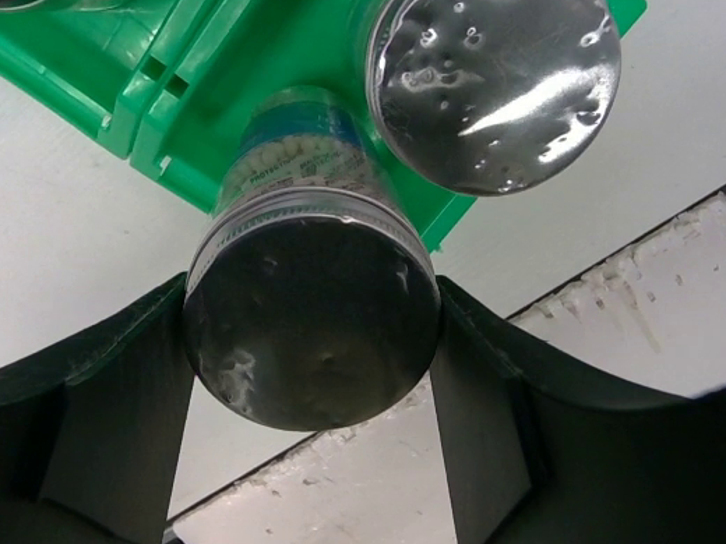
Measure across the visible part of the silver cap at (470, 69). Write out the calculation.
Actual span ≈ 5.6 cm
Edge pixels: (367, 69), (619, 69)
Span in the image = 619 − 367 = 252 px
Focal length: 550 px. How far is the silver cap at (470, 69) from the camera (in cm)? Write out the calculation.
Depth = focal length × actual span / span in the image = 550 × 5.6 / 252 = 12.2 cm
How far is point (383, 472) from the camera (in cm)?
36.1
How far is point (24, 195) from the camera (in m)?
0.286
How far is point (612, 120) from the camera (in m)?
0.281
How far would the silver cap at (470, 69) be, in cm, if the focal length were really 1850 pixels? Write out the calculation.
Depth = focal length × actual span / span in the image = 1850 × 5.6 / 252 = 41.1 cm
